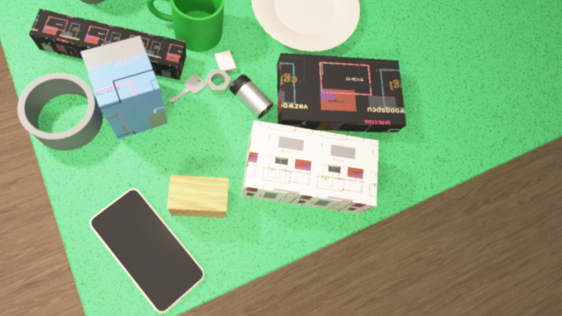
(1) Can you tell if the plate at (x=305, y=4) is closer to the camera than the battery at (x=250, y=96)?
Solution: no
(2) Need depth of the phone at (x=147, y=249) from the camera.
Solution: approx. 540 mm
(3) Not the pixel distance, the real one: how far is the spot at pixel (x=33, y=230) from the spot at pixel (x=304, y=176)?
Solution: approx. 908 mm
(4) What's the range from the camera to the spot at pixel (x=83, y=192)?
Solution: approx. 554 mm
(5) Camera distance of the spot at pixel (x=304, y=176)?
Solution: approx. 543 mm
(6) Roughly how far is the battery at (x=250, y=96) from the phone at (x=147, y=249) in the actual scene?
Solution: approx. 247 mm
